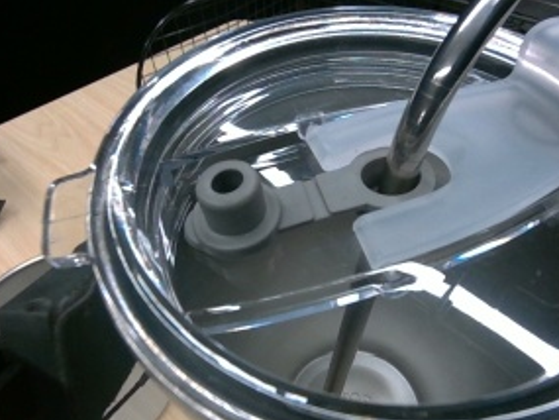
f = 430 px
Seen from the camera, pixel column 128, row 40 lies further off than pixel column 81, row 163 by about 0.62 meters.
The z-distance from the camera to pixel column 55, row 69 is 0.99 meters.
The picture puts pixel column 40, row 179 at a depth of 0.47 meters.
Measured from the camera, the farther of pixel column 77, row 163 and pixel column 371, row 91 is pixel column 77, row 163.
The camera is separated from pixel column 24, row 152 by 0.50 meters.
